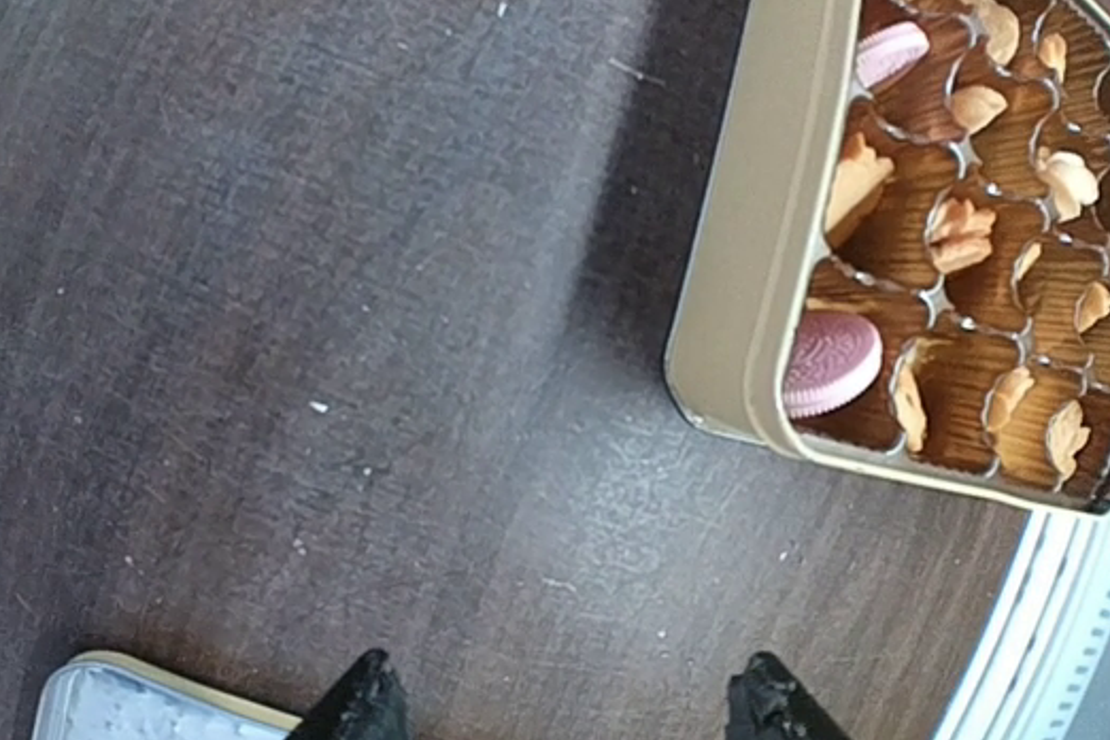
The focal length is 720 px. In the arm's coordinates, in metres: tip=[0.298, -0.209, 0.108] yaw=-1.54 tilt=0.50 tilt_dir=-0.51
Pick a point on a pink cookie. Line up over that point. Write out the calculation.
Pink cookie: pixel (836, 349)
Spot straight below the gripper: (468, 509)
Gap right in the image ≈ 0.092 m
Gap up in the image ≈ 0.045 m
Image right, in the arm's axes = (cos(yaw), sin(yaw)) = (cos(-1.54), sin(-1.54)) = (0.031, -1.000)
Image up, in the arm's axes = (-sin(yaw), cos(yaw)) = (1.000, 0.031)
Move = gap right × image right + gap up × image up = 0.092 × (0.031, -1.000) + 0.045 × (1.000, 0.031) = (0.048, -0.091) m
Goal = tip + move = (0.298, -0.209) + (0.048, -0.091) = (0.346, -0.300) m
Length of the move = √(0.048² + (-0.091)²) = 0.103 m
Lined up before moving (within 0.02 m)? 0.103 ≥ 0.02, so no
